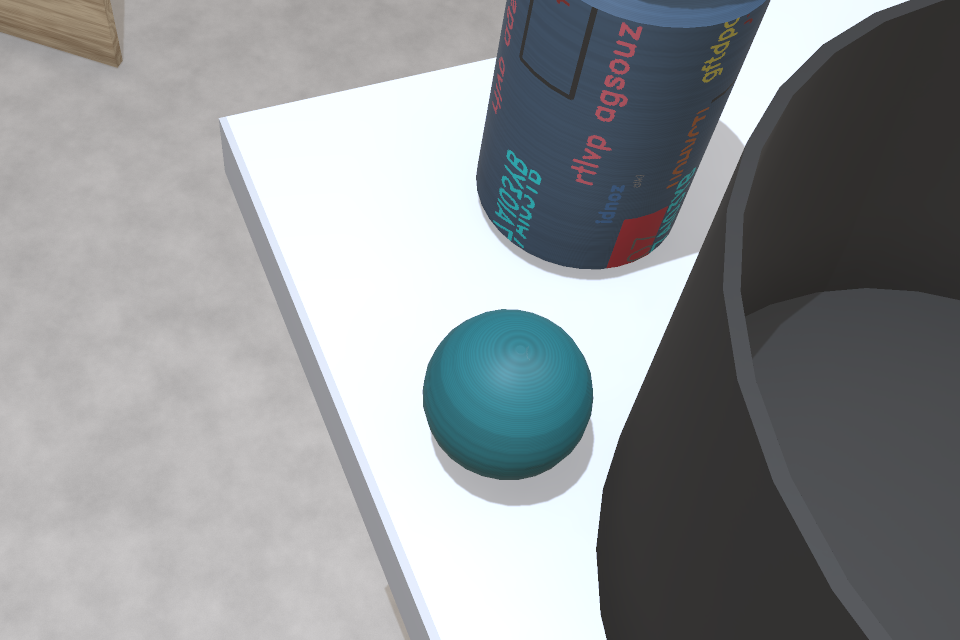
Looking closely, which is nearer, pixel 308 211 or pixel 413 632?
pixel 413 632

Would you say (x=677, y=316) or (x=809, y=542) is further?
(x=677, y=316)

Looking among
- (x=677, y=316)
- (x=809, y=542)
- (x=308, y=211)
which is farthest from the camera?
(x=308, y=211)

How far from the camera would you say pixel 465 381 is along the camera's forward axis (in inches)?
9.93

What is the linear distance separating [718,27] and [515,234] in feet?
0.30

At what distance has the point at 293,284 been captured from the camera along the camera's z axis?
307 mm

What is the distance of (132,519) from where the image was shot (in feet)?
3.34

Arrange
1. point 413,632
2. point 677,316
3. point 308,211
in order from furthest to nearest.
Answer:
point 308,211 → point 413,632 → point 677,316

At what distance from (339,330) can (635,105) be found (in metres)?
0.10

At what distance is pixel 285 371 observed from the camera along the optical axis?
112.4cm

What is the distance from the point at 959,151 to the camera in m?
0.28

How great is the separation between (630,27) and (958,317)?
153mm

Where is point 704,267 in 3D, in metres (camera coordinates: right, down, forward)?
(0.041, -0.010, 0.199)

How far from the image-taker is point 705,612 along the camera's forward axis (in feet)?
0.64

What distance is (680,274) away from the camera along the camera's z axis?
0.33m

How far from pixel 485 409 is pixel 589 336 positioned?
0.225 feet

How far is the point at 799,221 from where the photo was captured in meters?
0.28

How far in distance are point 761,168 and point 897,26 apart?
42 mm

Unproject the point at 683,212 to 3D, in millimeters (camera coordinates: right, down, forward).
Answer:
(64, -34, 339)

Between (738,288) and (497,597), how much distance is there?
0.389 feet

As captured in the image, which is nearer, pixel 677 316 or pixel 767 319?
pixel 677 316

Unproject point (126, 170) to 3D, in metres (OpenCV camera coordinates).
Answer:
(-0.409, -0.173, 1.245)

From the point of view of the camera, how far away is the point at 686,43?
24.4cm
